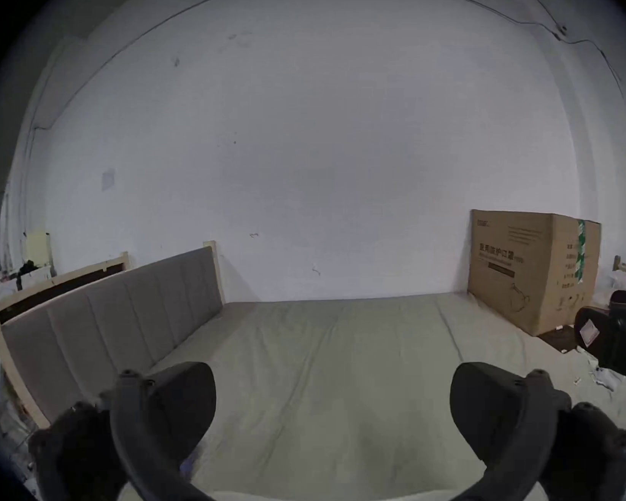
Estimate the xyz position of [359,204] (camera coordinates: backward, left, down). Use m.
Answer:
(-1.104, -0.244, -0.246)

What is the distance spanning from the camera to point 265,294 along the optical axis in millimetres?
1236

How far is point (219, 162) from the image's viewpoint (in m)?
1.139

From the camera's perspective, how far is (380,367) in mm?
576

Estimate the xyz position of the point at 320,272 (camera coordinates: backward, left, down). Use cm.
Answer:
(-118.1, -4.2, 11.9)

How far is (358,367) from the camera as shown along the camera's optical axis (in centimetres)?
59.1

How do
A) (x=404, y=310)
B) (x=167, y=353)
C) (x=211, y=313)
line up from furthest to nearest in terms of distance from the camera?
(x=211, y=313) → (x=404, y=310) → (x=167, y=353)

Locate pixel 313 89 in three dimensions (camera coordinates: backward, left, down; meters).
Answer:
(-1.018, 0.017, -0.919)

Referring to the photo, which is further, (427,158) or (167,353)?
(427,158)

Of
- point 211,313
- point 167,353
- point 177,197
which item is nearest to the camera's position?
point 167,353

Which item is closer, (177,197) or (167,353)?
(167,353)

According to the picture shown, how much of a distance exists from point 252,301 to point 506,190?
176.2cm

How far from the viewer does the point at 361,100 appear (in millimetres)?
1003

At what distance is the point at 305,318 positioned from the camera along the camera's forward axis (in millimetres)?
970

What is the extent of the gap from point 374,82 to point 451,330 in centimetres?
133.4

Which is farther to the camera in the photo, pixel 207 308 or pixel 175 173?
pixel 175 173

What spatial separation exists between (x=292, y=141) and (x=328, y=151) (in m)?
0.205

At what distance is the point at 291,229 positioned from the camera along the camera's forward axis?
3.810ft

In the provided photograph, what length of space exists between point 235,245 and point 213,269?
0.613ft

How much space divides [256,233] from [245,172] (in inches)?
13.77

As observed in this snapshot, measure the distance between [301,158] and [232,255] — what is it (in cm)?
66.9

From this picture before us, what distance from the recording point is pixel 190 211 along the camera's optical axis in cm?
120.3

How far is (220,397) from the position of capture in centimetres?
48.1
